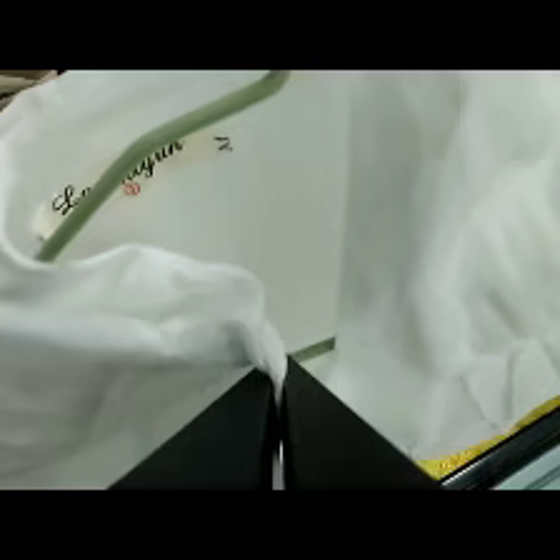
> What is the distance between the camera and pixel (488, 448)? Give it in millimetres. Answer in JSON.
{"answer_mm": 562}
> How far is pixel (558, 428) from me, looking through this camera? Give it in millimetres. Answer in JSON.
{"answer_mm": 565}
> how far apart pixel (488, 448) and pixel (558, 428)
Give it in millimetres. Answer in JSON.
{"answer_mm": 70}
